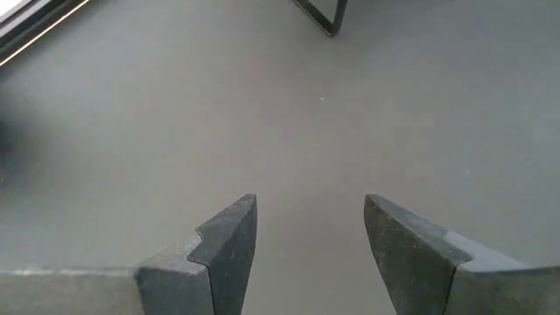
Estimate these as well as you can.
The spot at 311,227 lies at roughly 242 mm from the camera.
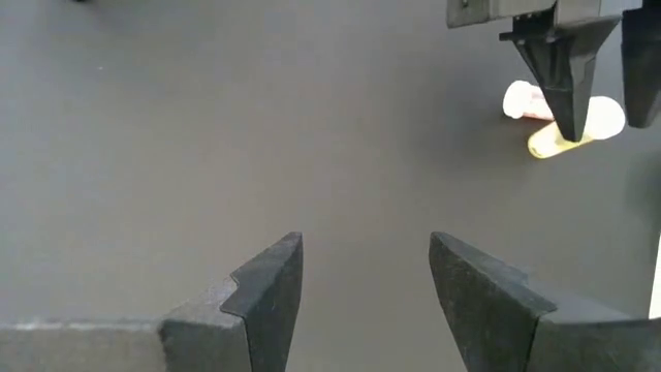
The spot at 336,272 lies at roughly 245 mm from the camera.
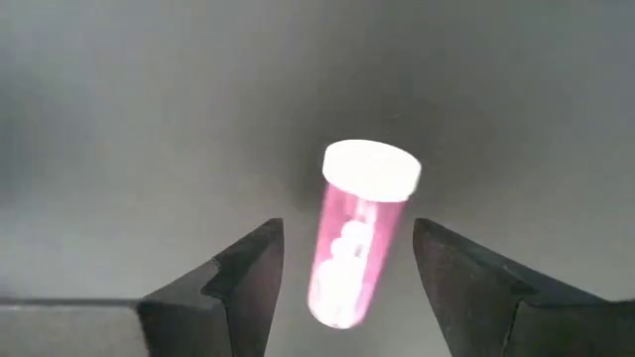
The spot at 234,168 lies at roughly 119 mm from the camera.
